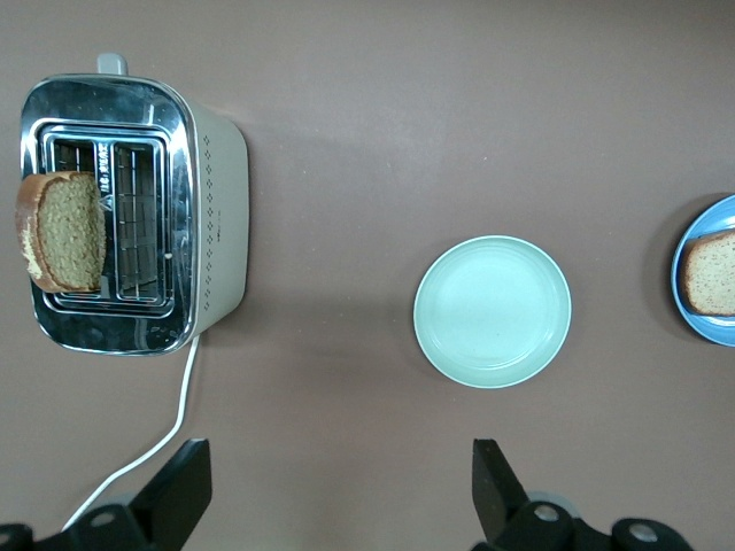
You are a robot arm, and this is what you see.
(1) What's the distance to the spot at pixel (51,248) from the camera position (centimetres)? Number only.
Solution: 36.1
(2) What's the distance to the spot at pixel (275,300) from the camera position (centimetres)? Number only.
Solution: 58.6
(3) Given the spot at pixel (335,335) and the spot at pixel (226,282), return the one closer to the camera.
Solution: spot at pixel (226,282)
(4) I want to know how far the spot at pixel (51,248) is from the spot at pixel (275,300). In centimetres, please. Number only.
Solution: 26.8
(5) From the camera's point of view, is the spot at pixel (376,25) more than 120 cm away? Return a boolean.
Solution: False
(6) So is the spot at pixel (145,273) further from the camera than 80 cm, would you say? Return a boolean.
Solution: False
(7) Does the gap between the lens and the spot at pixel (628,528) exceed 4 cm? Return a boolean.
Solution: True
(8) What is the direct line distance between the spot at pixel (226,282) and the spot at pixel (145,273) (centimetres)? Number only.
Solution: 9.3
